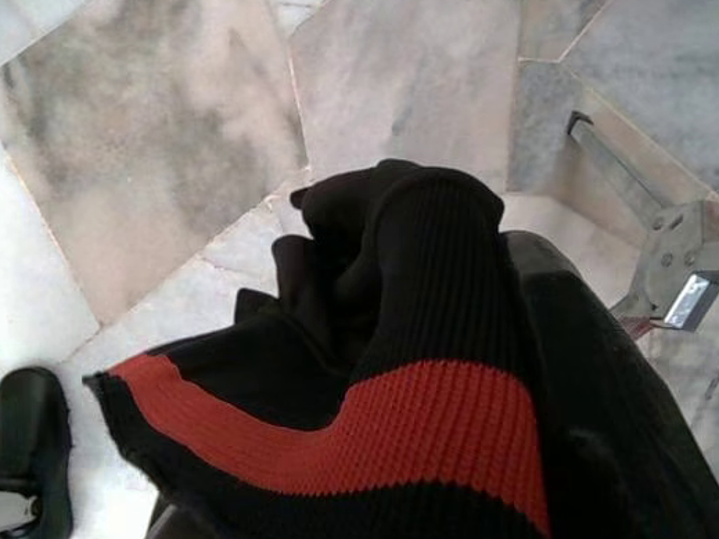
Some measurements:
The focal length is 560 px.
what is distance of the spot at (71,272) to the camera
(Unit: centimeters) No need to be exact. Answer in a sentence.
Relative to the camera, the spot at (71,272) sits at a depth of 64 cm.
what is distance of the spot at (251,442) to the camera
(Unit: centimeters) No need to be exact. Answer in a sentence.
Relative to the camera, the spot at (251,442) sits at a depth of 8 cm.
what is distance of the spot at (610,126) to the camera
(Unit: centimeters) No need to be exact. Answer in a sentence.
Relative to the camera, the spot at (610,126) sits at a depth of 66 cm.
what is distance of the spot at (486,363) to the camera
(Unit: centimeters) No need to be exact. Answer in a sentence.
Relative to the camera, the spot at (486,363) sits at a depth of 6 cm.
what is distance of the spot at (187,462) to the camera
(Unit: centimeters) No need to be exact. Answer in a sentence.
Relative to the camera, the spot at (187,462) sits at a depth of 8 cm.
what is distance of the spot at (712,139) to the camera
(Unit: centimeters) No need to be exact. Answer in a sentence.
Relative to the camera, the spot at (712,139) sits at a depth of 66 cm.
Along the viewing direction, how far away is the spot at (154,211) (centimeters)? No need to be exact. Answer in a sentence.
The camera is separated from the spot at (154,211) by 64 cm.
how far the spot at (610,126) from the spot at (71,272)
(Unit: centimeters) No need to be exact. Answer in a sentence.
A string stretched from the spot at (610,126) to the spot at (71,272) would measure 65 cm.
